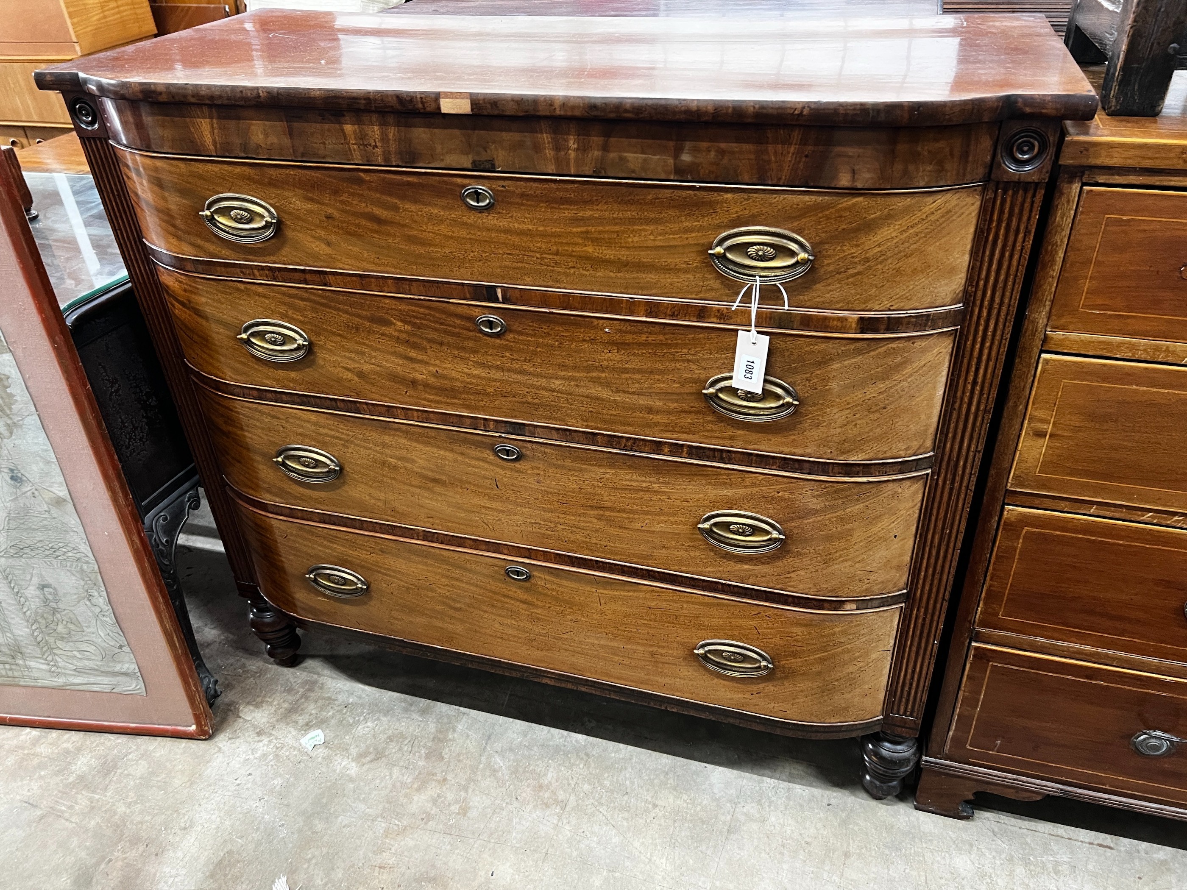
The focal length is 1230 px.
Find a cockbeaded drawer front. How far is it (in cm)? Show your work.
Position in the image: (563, 233)
Endpoints: (135, 203), (966, 257)
Size in the image = sqrt((966 - 135)**2 + (257 - 203)**2) = 833 px
Real size ~ 97.5 cm
Distance from the camera = focal length * real size / size in the image = 1230 * 97.5 / 833 = 144.0 cm
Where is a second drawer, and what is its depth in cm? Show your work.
Position in the image: (576, 370)
Endpoints: (178, 323), (938, 406)
Size in the image = sqrt((938 - 178)**2 + (406 - 323)**2) = 765 px
Real size ~ 95.5 cm
Distance from the camera = focal length * real size / size in the image = 1230 * 95.5 / 765 = 153.5 cm
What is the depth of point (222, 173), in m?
1.54
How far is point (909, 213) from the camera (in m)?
1.34
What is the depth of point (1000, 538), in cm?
153.0
